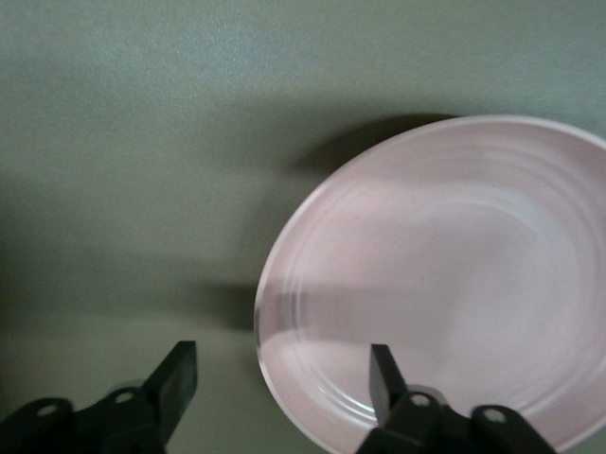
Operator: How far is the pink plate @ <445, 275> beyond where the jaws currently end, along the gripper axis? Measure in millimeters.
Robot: Approximately 28 mm
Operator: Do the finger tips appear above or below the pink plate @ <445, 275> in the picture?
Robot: Below
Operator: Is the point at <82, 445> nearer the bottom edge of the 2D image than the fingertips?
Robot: Yes
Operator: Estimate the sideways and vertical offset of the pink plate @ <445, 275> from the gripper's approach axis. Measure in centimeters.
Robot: 8.2 cm right, 3.7 cm up
